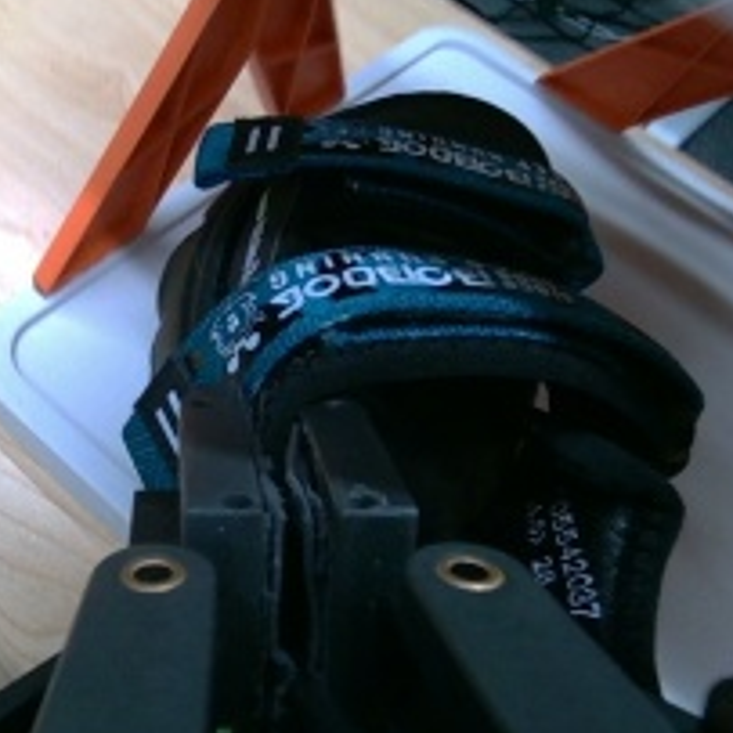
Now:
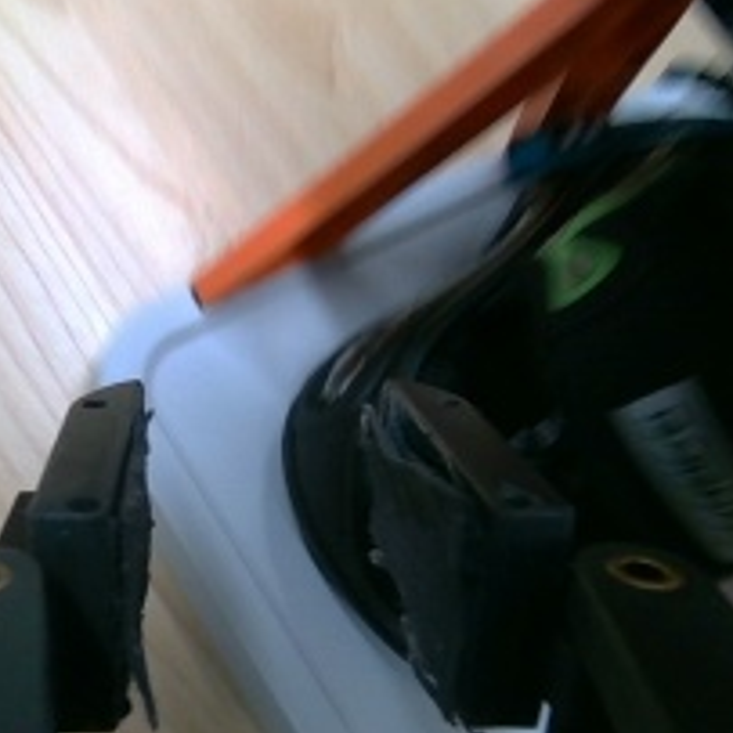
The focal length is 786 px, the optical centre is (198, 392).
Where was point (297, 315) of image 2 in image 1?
[123, 283]
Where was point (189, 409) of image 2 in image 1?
[52, 368]
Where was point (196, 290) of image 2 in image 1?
[37, 283]
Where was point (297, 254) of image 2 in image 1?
[112, 237]
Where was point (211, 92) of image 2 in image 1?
[29, 148]
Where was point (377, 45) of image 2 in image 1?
hidden
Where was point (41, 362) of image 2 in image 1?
out of view
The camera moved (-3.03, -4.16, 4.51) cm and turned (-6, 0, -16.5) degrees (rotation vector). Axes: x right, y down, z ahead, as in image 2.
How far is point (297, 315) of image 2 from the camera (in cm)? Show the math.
Match in image 1: (123, 283)
Lens distortion: small
Without the rotation = (123, 283) rotated by (6, 0, 16.5) degrees = (168, 181)
Shift in y = 181 − 315 = -134 px
Pixels from centre = 181 − 392 = -211 px
Depth = (focal length × move down − pixels from centre × move ahead) / shift = (786 × (-4.16) − (-211) × 4.51) / (-134) = (-3269.76 − (-951.61)) / (-134) = -2318.15 / (-134) = 17.3 cm
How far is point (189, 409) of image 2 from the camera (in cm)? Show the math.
Match in image 1: (52, 368)
Lens distortion: small
Without the rotation = (52, 368) rotated by (6, 0, 16.5) degrees = (75, 245)
Shift in y = 245 − 409 = -164 px
Pixels from centre = 245 − 392 = -147 px
Depth = (focal length × move down − pixels from centre × move ahead) / shift = (786 × (-4.16) − (-147) × 4.51) / (-164) = (-3269.76 − (-662.97)) / (-164) = -2606.79 / (-164) = 15.9 cm
